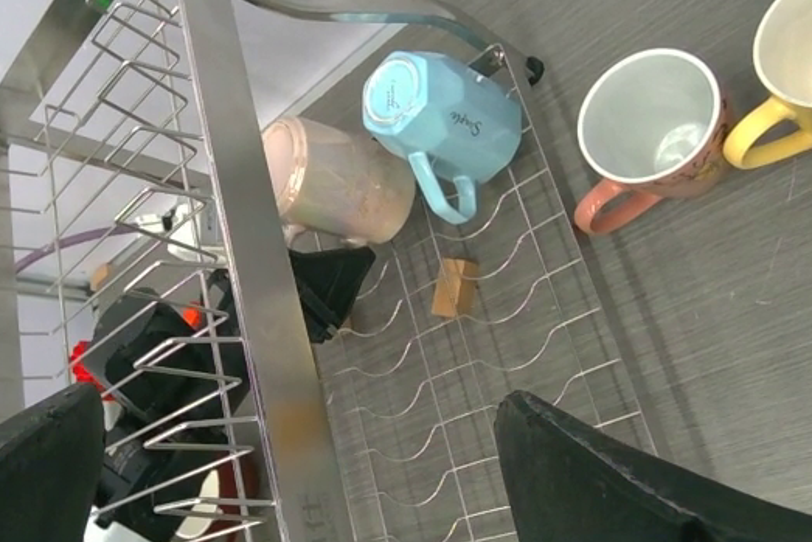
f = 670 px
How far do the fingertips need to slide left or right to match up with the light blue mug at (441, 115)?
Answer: Right by 9.4 cm.
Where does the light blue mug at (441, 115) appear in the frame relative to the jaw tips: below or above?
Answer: Above.
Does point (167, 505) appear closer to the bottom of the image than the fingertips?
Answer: Yes.
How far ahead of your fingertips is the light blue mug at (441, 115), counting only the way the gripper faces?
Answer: 32.3 cm.
